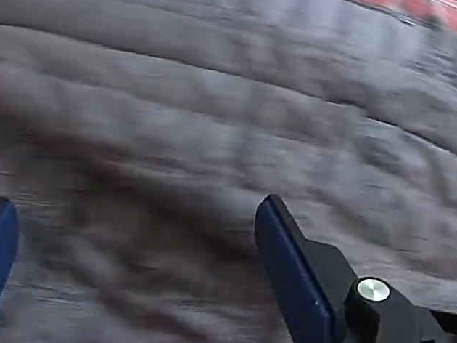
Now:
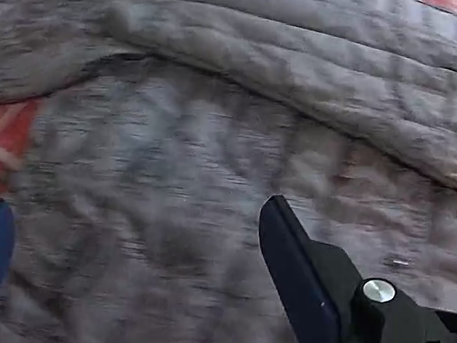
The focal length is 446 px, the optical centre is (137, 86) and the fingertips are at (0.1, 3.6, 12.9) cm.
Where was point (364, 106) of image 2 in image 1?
[177, 168]
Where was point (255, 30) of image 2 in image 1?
[56, 62]
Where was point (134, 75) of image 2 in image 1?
out of view
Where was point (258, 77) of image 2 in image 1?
[40, 126]
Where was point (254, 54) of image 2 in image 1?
[43, 94]
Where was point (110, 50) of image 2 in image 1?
out of view
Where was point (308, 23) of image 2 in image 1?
[137, 46]
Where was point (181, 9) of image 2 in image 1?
out of view
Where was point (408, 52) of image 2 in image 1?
[285, 79]
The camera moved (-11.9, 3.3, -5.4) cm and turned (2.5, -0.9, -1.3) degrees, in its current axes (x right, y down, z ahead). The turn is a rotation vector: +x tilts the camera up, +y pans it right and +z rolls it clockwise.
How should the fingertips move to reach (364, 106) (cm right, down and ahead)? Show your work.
Same point in image 1: (177, 168)
Lens distortion: too large to triangulate
Estimated depth ≈ 24.8 cm
Right of the camera ≈ 13.9 cm
Down from the camera ≈ 1.2 cm
From the fingertips = (right, down, depth) - fingertips = (13.9, 1.2, 24.8) - (0.1, 3.6, 12.9) = (13.8, -2.4, 11.9) cm
Between the fingers? no
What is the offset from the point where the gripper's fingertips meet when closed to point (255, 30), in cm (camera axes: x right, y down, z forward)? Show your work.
Same point in image 1: (56, 62)
Lens distortion: small
Corrected for the turn = (56, 62) rotated by (-2.5, 0.9, 1.3) degrees = (64, 80)
Parallax in x = 64 - 255 = -191 px
Pixels from centre = 64 - 137 = -73 px
Depth = (focal length · move right - pixels from centre · move ahead) / parallax = (446 · (-11.9) - (-73) · (-5.4)) / (-191) = (-5307.4 - 394.2) / (-191) = -5701.6 / (-191) = 29.9 cm
Right of the camera ≈ 8.2 cm
Down from the camera ≈ -3.8 cm
From the fingertips = (right, down, depth) - fingertips = (8.2, -3.8, 29.9) - (0.1, 3.6, 12.9) = (8.1, -7.4, 17.0) cm
Between the fingers? no
